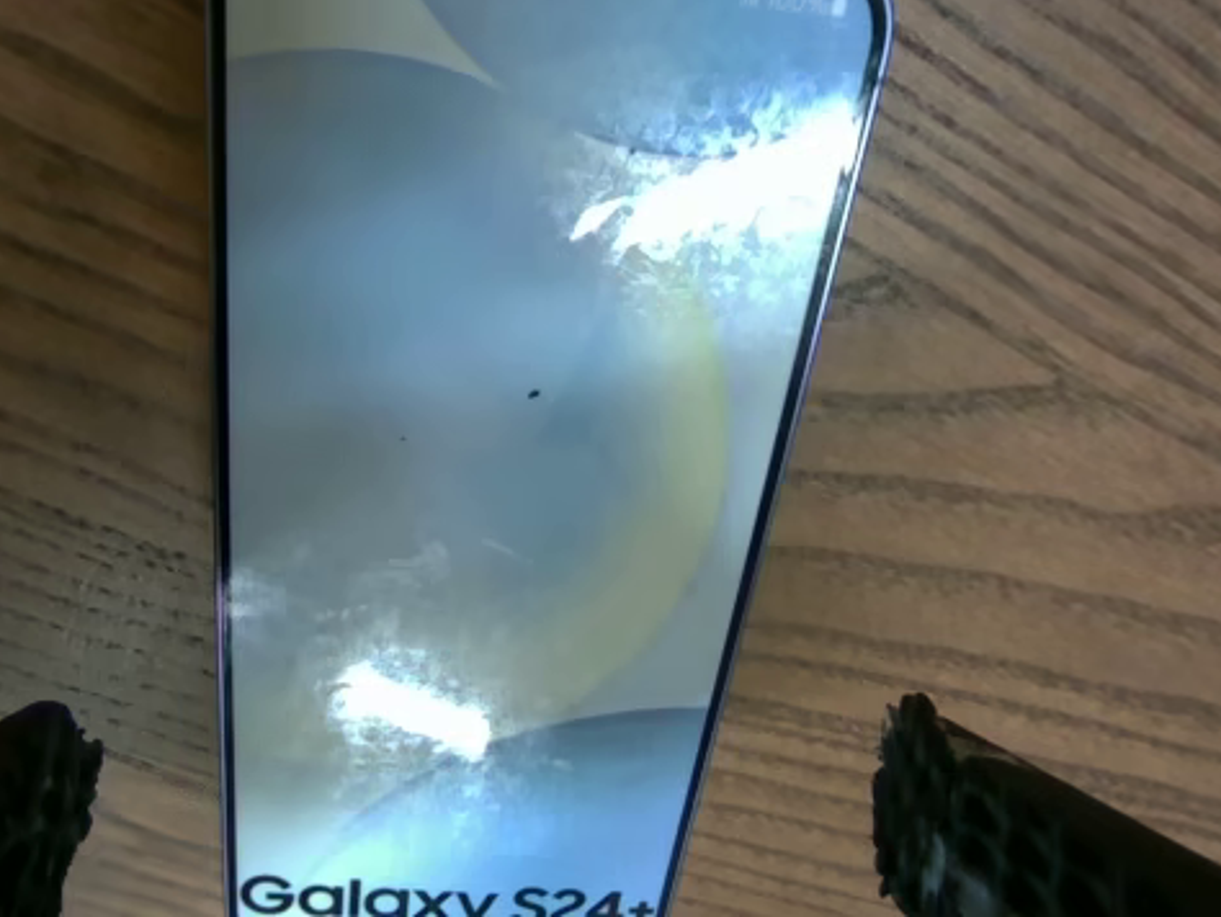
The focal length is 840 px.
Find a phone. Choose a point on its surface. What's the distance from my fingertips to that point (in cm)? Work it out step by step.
Where the fingertips would meet: at (486, 751), depth ≈ 9.5 cm
Phone: at (534, 171), depth ≈ 9.7 cm
Forward = object depth − fingertip depth = 9.7 − 9.5 = 0.2 cm
Right of the fingertips ≈ 0.6 cm
Down from the fingertips ≈ -6.6 cm
Total distance = √(forward² + right² + down²) = √(0.2² + 0.6² + (-6.6)²) = 6.6 cm
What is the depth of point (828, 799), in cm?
14.9
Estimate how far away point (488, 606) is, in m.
0.12
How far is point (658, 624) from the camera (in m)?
0.12
